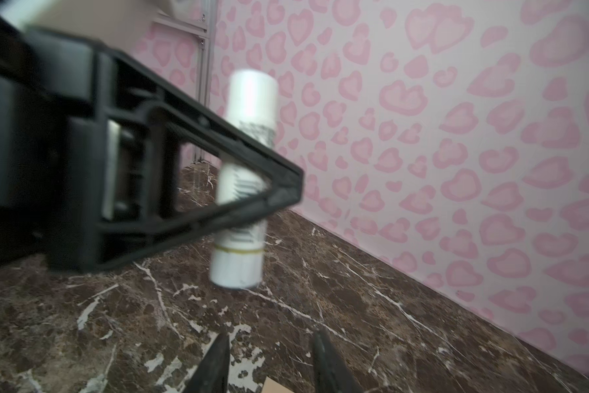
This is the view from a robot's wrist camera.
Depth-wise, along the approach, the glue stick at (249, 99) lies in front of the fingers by 43 millimeters.
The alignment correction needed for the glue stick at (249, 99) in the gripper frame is 8 millimeters left and 80 millimeters up.
